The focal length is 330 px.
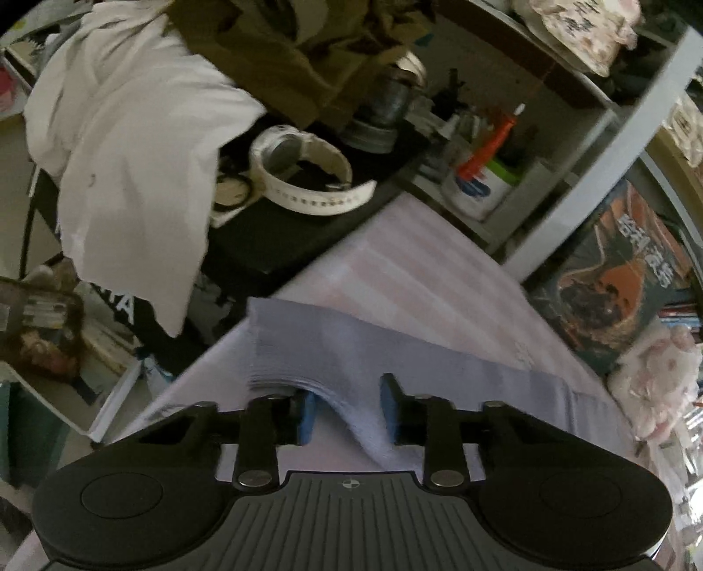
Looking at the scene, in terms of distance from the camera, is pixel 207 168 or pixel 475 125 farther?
pixel 475 125

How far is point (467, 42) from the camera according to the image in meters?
0.485

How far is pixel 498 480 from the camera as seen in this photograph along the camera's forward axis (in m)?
0.055

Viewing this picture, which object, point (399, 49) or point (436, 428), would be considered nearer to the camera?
point (436, 428)

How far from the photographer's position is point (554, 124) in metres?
0.469

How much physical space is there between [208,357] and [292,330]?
0.164 feet

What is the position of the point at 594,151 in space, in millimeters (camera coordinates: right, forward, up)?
(318, 309, 198)

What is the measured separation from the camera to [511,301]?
0.368 metres

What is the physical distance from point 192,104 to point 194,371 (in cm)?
17.9

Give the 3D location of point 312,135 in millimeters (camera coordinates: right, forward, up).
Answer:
(-32, 237, 134)

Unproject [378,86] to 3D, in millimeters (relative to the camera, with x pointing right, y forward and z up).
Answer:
(23, 247, 194)

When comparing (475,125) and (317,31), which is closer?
(317,31)

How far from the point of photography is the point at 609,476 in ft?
0.155

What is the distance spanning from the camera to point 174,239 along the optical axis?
0.590 ft

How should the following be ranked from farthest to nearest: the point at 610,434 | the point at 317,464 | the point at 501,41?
the point at 501,41
the point at 610,434
the point at 317,464

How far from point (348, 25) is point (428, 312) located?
26.6 centimetres

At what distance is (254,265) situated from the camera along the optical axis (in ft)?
0.645

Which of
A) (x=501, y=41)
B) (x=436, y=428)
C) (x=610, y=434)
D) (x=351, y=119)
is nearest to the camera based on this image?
(x=436, y=428)

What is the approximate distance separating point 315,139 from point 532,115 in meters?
0.510

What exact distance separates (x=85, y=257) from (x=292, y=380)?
7.73 inches

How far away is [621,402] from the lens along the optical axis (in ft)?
1.208

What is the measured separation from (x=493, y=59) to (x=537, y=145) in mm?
209

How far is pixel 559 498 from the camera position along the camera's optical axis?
46 millimetres
